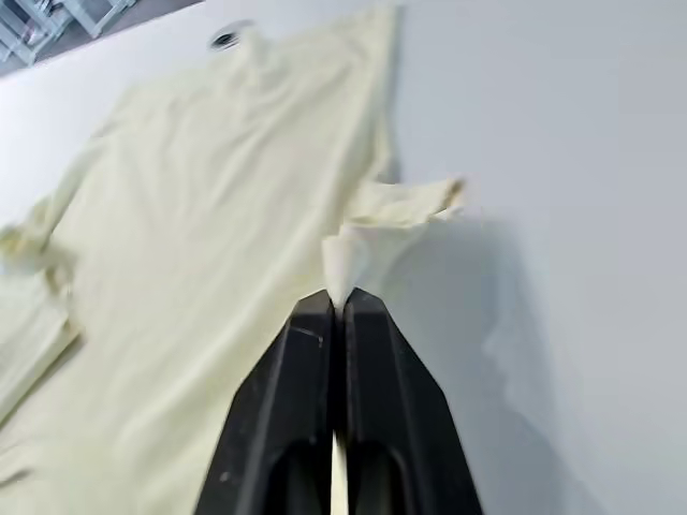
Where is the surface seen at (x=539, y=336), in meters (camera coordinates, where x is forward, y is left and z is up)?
(0.128, -0.077, -0.024)

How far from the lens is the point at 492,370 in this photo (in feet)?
0.415

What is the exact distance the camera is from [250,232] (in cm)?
20.4

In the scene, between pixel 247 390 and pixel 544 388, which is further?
pixel 544 388

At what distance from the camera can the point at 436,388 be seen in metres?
0.063

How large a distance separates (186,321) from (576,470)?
7.36 inches

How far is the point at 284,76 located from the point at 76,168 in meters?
0.223

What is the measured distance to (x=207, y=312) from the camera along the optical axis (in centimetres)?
18.3

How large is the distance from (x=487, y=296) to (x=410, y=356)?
8.9 cm

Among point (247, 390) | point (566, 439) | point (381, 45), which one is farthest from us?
point (381, 45)

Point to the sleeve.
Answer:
(403, 207)

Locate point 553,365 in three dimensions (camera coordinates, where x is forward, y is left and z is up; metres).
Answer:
(0.122, -0.079, -0.034)

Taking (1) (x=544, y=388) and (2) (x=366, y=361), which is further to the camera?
(1) (x=544, y=388)

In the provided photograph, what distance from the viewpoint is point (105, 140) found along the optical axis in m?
0.324

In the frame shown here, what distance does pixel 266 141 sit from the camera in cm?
24.2

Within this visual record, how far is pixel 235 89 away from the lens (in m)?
0.286

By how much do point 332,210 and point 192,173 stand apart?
135mm

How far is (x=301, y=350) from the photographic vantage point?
0.217 ft
